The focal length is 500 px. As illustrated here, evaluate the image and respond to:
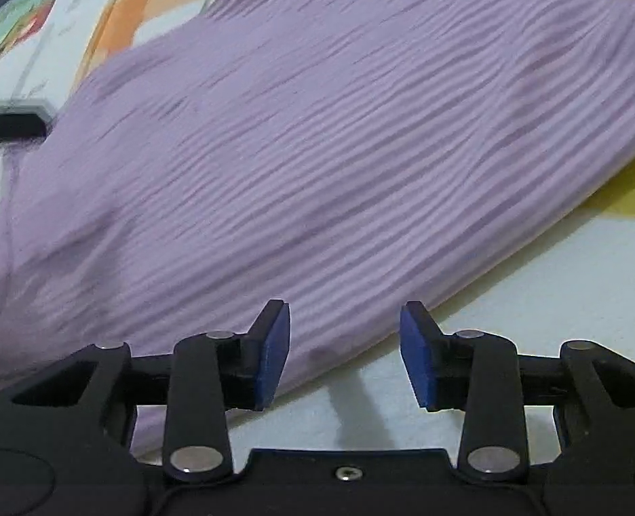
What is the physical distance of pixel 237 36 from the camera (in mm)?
334

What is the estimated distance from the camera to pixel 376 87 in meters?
0.255

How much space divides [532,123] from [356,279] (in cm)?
10.3

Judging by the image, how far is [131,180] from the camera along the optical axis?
30.2 cm

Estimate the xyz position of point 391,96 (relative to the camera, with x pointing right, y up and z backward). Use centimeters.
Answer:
(3.7, 8.2, -24.8)

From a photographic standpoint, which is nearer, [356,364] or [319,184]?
[356,364]

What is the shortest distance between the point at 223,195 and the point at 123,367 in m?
0.191

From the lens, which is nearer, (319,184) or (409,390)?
(409,390)

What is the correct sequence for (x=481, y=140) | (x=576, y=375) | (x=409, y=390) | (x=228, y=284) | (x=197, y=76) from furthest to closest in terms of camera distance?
(x=197, y=76)
(x=228, y=284)
(x=481, y=140)
(x=409, y=390)
(x=576, y=375)

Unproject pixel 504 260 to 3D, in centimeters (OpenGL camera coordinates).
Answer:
(7.6, -0.2, -19.8)

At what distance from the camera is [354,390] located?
7.71 inches

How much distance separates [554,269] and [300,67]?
18.9 centimetres

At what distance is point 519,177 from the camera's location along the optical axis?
19.7 cm

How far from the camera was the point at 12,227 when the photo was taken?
33.5cm

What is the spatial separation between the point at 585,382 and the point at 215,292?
19.0 centimetres

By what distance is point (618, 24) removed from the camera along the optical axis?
187 millimetres

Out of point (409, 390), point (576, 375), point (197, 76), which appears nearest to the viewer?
point (576, 375)

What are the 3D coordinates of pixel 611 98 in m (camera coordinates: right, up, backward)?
(0.129, 0.067, -0.188)

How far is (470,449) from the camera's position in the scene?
0.194ft

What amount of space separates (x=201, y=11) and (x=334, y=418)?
33.0cm

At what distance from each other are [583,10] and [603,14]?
11mm

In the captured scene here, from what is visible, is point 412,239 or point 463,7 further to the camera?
point 463,7

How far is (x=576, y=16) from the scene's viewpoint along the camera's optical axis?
0.669 ft
